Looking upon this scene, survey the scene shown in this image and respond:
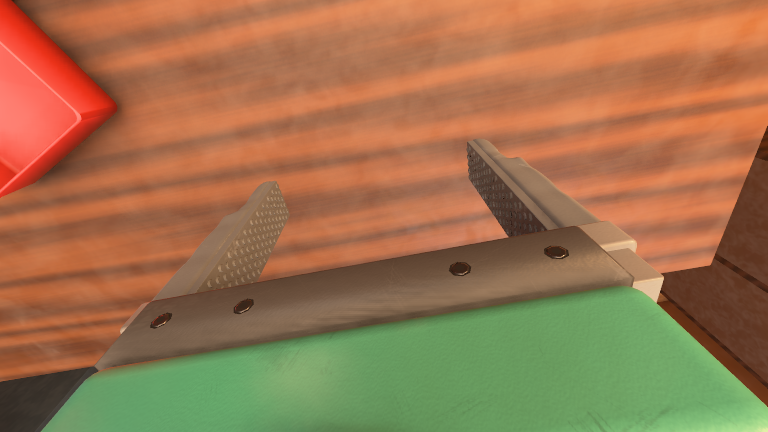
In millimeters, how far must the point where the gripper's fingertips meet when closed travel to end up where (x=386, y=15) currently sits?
195

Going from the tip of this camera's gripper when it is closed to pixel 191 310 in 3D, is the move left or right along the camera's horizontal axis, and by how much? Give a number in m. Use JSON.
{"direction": "left", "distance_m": 0.040}

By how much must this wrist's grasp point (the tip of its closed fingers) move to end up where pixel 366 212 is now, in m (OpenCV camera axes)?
(-0.016, 0.017, 0.208)

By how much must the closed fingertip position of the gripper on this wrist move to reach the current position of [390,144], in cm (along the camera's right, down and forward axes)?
(1.3, -5.9, 16.5)

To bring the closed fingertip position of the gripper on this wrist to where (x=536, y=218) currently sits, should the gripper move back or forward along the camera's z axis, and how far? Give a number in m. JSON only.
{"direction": "back", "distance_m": 0.086}

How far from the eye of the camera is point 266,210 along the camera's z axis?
16.1 cm

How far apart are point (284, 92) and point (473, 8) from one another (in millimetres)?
198

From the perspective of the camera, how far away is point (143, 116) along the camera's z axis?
32.8 cm

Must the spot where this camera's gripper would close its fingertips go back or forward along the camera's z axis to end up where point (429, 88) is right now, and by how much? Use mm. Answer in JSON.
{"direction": "forward", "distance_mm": 137}

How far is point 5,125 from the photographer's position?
0.326 meters

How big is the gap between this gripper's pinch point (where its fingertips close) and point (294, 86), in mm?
192

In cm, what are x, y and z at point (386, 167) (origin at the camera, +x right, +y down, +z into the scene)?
(0.3, -5.6, 36.3)

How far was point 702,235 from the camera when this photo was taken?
0.424 m

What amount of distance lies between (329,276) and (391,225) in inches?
12.90

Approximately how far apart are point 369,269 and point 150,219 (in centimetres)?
42.6

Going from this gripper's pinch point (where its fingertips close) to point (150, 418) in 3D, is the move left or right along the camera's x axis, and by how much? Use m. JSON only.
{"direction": "left", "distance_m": 0.032}

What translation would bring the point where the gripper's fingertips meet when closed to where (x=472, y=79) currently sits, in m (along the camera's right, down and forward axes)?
(0.096, -0.118, 0.134)

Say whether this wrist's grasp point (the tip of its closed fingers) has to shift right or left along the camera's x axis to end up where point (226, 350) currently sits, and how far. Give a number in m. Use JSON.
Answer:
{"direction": "left", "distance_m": 0.025}

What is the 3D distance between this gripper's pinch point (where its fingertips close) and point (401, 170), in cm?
18.6

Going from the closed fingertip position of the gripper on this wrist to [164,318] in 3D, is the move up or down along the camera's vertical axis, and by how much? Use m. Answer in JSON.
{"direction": "down", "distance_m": 0.046}
